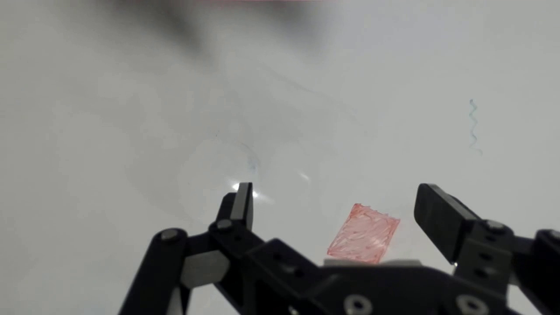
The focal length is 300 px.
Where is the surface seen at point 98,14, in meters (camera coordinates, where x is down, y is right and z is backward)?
(-0.119, -0.147, -0.249)

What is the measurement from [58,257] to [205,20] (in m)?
0.248

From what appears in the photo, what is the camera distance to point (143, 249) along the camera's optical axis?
280 millimetres

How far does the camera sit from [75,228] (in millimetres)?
266

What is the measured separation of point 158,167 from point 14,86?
0.421 feet

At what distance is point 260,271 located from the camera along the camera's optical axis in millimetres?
87

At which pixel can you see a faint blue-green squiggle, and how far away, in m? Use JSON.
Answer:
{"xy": [475, 123], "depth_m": 0.332}

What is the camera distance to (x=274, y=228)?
302 millimetres

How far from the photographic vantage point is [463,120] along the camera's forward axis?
329 mm

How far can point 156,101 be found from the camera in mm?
265

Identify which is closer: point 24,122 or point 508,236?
point 508,236

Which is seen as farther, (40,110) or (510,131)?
(510,131)

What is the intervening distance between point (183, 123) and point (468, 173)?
31.4 centimetres

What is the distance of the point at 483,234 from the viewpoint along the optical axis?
11.1cm

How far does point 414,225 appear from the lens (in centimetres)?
33.4

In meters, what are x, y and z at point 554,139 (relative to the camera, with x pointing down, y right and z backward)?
(-0.021, 0.334, -0.359)

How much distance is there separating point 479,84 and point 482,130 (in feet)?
0.168

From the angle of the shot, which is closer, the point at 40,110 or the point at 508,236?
the point at 508,236
